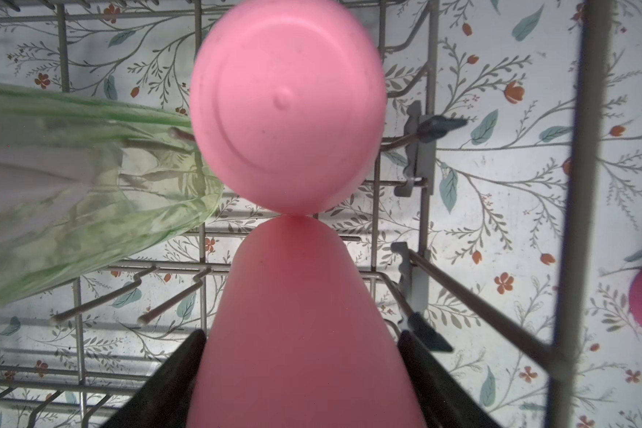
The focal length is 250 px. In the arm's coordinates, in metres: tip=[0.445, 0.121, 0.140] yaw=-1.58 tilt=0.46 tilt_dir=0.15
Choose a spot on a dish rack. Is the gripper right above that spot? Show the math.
Dish rack: at (552, 356)
Where the gripper would land: (311, 260)
Error right in the picture ≈ 0.063 m
Error up in the picture ≈ 0.018 m (measured parallel to the ground, though from here the point appears below the landing spot)
Picture right, in the arm's axes = (cos(yaw), sin(yaw)) = (cos(-1.58), sin(-1.58)) = (-0.009, -1.000)
Picture up, in the arm's axes = (-sin(yaw), cos(yaw)) = (1.000, -0.009)
Move = error right · picture right + error up · picture up = 0.063 · (-0.009, -1.000) + 0.018 · (1.000, -0.009) = (0.017, -0.063) m
New position = tip + move = (0.445, 0.121) + (0.017, -0.063) = (0.462, 0.058) m
Length of the move = √(0.017² + (-0.063)²) = 0.065 m
Lined up (within 0.02 m)? 0.065 ≥ 0.02, so no
